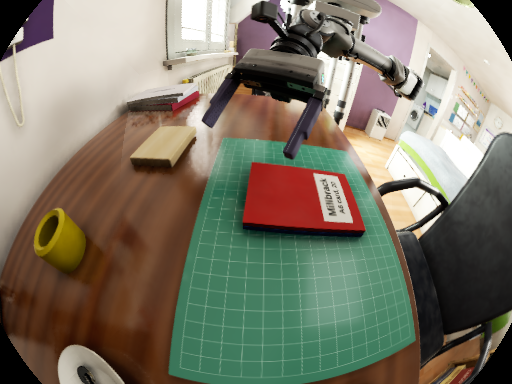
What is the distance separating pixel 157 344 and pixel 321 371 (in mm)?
146

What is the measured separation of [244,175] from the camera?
248mm

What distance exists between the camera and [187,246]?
0.168 meters

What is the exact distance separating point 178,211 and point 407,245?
2.148ft

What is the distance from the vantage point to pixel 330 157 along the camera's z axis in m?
0.304

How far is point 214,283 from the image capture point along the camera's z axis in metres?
0.142

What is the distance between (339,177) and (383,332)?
21.8 cm

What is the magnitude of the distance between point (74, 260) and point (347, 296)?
316 mm

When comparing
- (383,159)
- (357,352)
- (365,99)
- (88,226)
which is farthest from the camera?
(365,99)

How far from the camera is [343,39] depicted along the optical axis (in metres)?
0.177

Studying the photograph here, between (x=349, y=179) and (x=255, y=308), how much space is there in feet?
0.793

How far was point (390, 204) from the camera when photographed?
1.302 meters

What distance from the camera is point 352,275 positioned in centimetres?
15.1

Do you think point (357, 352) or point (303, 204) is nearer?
point (357, 352)

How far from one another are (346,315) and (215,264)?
14.0 cm

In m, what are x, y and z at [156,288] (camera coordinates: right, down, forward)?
(-0.097, 0.094, 0.131)

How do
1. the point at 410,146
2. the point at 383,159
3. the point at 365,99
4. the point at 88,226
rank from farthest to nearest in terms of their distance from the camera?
the point at 365,99
the point at 383,159
the point at 410,146
the point at 88,226

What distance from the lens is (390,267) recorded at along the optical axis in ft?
0.506

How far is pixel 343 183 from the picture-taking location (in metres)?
0.232

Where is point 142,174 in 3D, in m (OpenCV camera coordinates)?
(-0.185, -0.029, 0.239)

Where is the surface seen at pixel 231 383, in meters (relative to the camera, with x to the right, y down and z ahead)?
(-0.020, 0.155, 0.077)

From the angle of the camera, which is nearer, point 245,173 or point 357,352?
point 357,352

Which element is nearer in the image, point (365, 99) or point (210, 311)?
point (210, 311)
